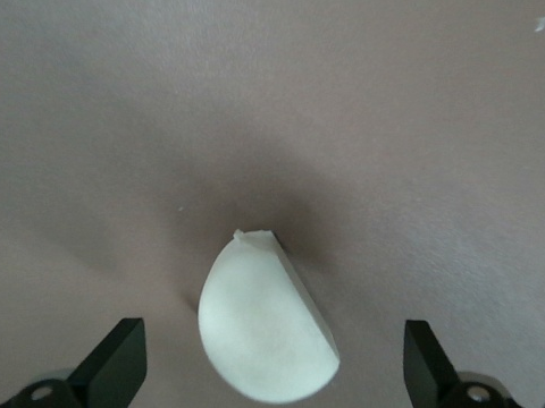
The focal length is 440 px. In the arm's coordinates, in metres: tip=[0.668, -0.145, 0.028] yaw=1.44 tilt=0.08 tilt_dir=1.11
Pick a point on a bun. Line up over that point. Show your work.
Bun: pixel (266, 320)
Where the gripper would land: (274, 342)
Offset right in the picture: about -0.002 m
Offset up in the picture: about 0.010 m
Picture right, in the arm's axes = (cos(yaw), sin(yaw)) = (cos(1.44), sin(1.44)) = (0.130, 0.991)
Picture up, in the arm's axes = (-sin(yaw), cos(yaw)) = (-0.991, 0.130)
Move = offset right * picture right + offset up * picture up = -0.002 * (0.130, 0.991) + 0.010 * (-0.991, 0.130) = (-0.010, -0.001) m
Target = tip + move = (0.668, -0.145) + (-0.010, -0.001) = (0.658, -0.146) m
Distance to move = sqrt((-0.010)^2 + (-0.001)^2) = 0.010 m
Already lined up (within 0.02 m)? 0.010 < 0.02, so yes
